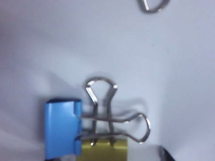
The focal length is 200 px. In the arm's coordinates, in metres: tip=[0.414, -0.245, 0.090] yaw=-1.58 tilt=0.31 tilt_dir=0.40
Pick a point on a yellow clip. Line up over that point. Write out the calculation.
Yellow clip: pixel (101, 159)
Going straight down, the gripper lands at: (110, 155)
Error right in the picture ≈ -0.005 m
Error up in the picture ≈ -0.003 m
Picture right, in the arm's axes = (cos(yaw), sin(yaw)) = (cos(-1.58), sin(-1.58)) = (-0.009, -1.000)
Picture up, in the arm's axes = (-sin(yaw), cos(yaw)) = (1.000, -0.009)
Move = error right · picture right + error up · picture up = -0.005 · (-0.009, -1.000) + (-0.003) · (1.000, -0.009) = (-0.003, 0.005) m
Goal = tip + move = (0.414, -0.245) + (-0.003, 0.005) = (0.411, -0.240) m
Length of the move = √((-0.003)² + 0.005²) = 0.006 m
Lined up before moving (within 0.02 m)? 0.006 < 0.02, so yes
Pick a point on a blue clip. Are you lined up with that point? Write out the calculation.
Blue clip: pixel (64, 128)
Going straight down, the gripper lands at: (110, 155)
Error right in the picture ≈ -0.021 m
Error up in the picture ≈ 0.014 m
Picture right, in the arm's axes = (cos(yaw), sin(yaw)) = (cos(-1.58), sin(-1.58)) = (-0.009, -1.000)
Picture up, in the arm's axes = (-sin(yaw), cos(yaw)) = (1.000, -0.009)
Move = error right · picture right + error up · picture up = -0.021 · (-0.009, -1.000) + 0.014 · (1.000, -0.009) = (0.014, 0.021) m
Goal = tip + move = (0.414, -0.245) + (0.014, 0.021) = (0.428, -0.224) m
Length of the move = √(0.014² + 0.021²) = 0.025 m
Lined up (within 0.02 m)? 0.025 ≥ 0.02, so no
